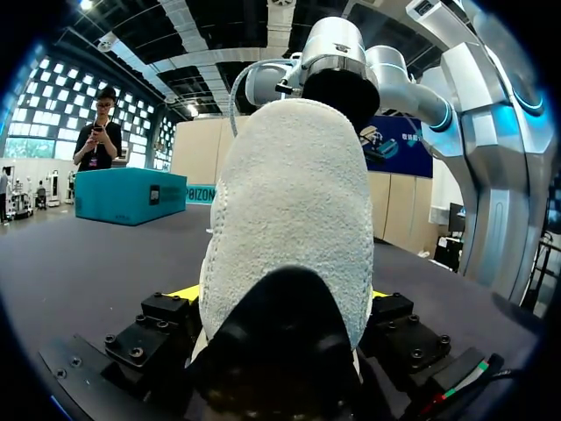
point [392, 203] z distance from camera - 2.168 meters.
closest to lens, point [228, 145] or point [381, 317] - Point [381, 317].
farther object (point [295, 91] | point [327, 215]) - Point [295, 91].
est. distance point [228, 145] to point [295, 91] - 2.411 meters.
